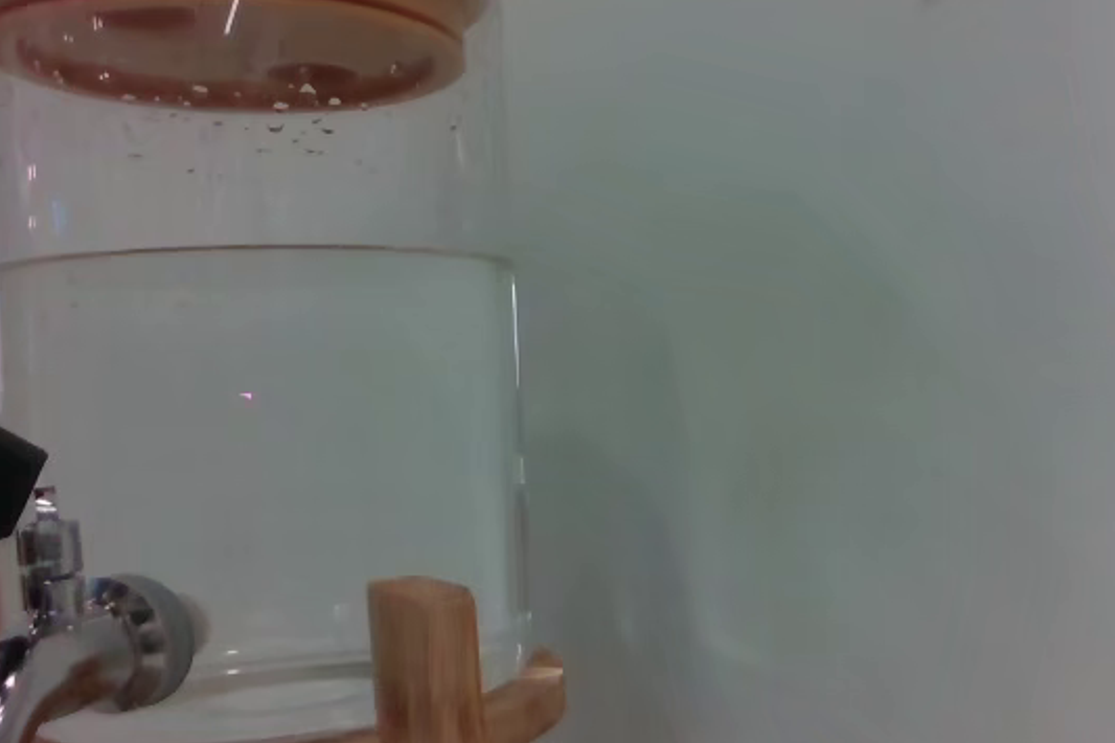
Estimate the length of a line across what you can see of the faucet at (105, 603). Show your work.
Physical span ≈ 3.7 cm
Edges: (24, 603), (183, 603)
Apparent span = 183 - 24 = 159 px
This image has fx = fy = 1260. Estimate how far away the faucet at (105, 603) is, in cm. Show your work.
Depth = focal length · physical span / apparent span = 1260 · 3.7 / 159 = 29.3 cm
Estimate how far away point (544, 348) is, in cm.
50.6
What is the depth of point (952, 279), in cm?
41.8
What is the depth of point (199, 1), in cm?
31.4
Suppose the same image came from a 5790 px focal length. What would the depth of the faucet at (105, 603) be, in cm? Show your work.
Depth = focal length · physical span / apparent span = 5790 · 3.7 / 159 = 134.7 cm
